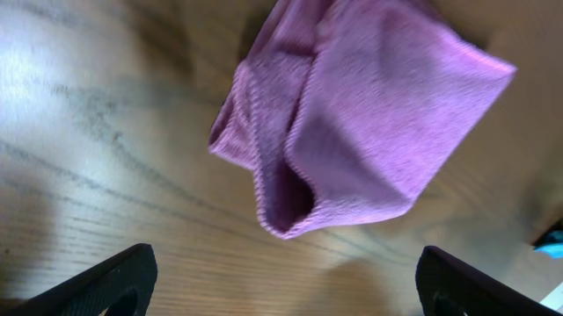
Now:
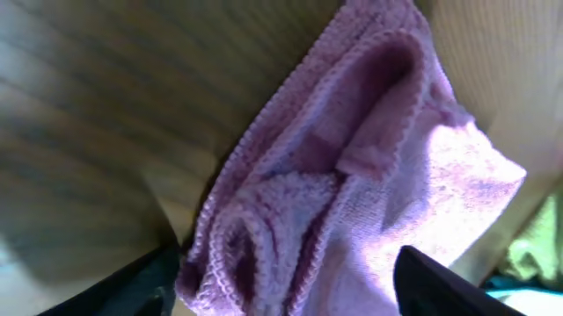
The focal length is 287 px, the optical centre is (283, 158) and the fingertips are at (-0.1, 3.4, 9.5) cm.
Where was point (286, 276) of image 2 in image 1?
[279, 108]
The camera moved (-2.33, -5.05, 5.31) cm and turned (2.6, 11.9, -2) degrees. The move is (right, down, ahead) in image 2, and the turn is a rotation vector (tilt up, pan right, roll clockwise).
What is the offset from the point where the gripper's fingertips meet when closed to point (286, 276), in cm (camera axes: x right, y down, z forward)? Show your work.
Match in image 1: (279, 108)
Lens distortion: small
Without the rotation = (279, 108) rotated by (-2.6, -11.9, 2) degrees = (220, 119)
Disparity in y = 119 - 276 = -157 px
Pixels from centre = 119 - 158 = -39 px
Depth = (focal length * move down - pixels from centre * move ahead) / disparity = (287 * (-5.05) - (-39) * 5.31) / (-157) = (-1449.35 - (-207.09)) / (-157) = -1242.26 / (-157) = 7.9 cm
Right of the camera = (x - centre x) * depth / focal length = (286 - 283) * 7.9 / 287 = 0.1 cm
Down from the camera = (y - centre y) * depth / focal length = (276 - 158) * 7.9 / 287 = 3.2 cm
Offset = (right, down, depth) - fingertips = (0.1, 3.2, 7.9) - (-0.1, 3.4, 9.5) = (0.2, -0.2, -1.6) cm
Between the fingers? yes
